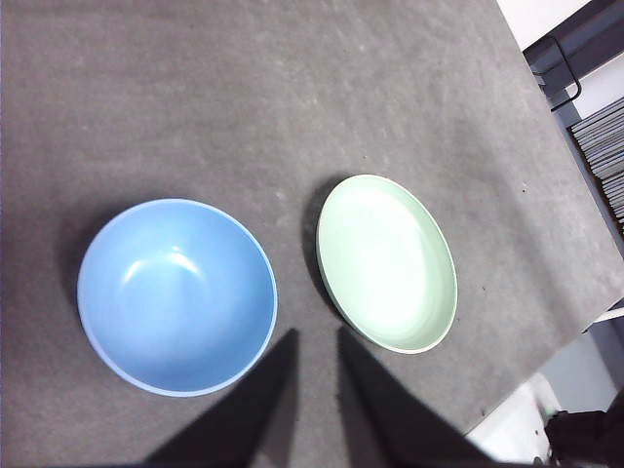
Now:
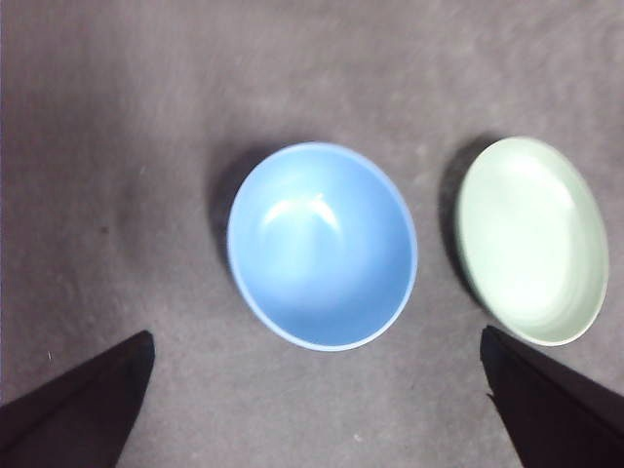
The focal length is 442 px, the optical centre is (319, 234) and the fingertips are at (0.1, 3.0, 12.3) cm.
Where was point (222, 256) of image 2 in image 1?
[79, 324]
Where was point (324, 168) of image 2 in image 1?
[177, 221]
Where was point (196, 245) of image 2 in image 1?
[52, 315]
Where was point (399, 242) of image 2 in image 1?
[260, 282]
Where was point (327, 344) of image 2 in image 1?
[197, 388]
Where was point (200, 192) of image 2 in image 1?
[52, 261]
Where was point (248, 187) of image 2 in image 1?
[95, 251]
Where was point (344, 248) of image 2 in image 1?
[209, 295]
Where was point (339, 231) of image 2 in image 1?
[203, 279]
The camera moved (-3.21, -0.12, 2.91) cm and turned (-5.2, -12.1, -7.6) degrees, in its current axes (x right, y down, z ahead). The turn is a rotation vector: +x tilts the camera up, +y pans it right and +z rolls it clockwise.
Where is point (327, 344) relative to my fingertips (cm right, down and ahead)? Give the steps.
Match in image 1: (197, 388)
Lens distortion: small
Without the rotation = (197, 388) rotated by (5.2, 12.1, 7.6) degrees = (280, 329)
Parallax in x = 280 - 327 = -47 px
Pixels from centre = 280 - 319 = -39 px
Depth = (focal length * move right - pixels from centre * move ahead) / parallax = (442 * (-3.21) - (-39) * 2.91) / (-47) = (-1418.82 - (-113.49)) / (-47) = -1305.33 / (-47) = 27.8 cm
Right of the camera = (x - centre x) * depth / focal length = (327 - 319) * 27.8 / 442 = 0.5 cm
Down from the camera = (y - centre y) * depth / focal length = (344 - 234) * 27.8 / 442 = 6.9 cm
From the fingertips = (right, down, depth) - fingertips = (0.5, 6.9, 27.8) - (0.1, 3.0, 12.3) = (0.4, 3.9, 15.5) cm
Would closing now pinch that exact spot? no
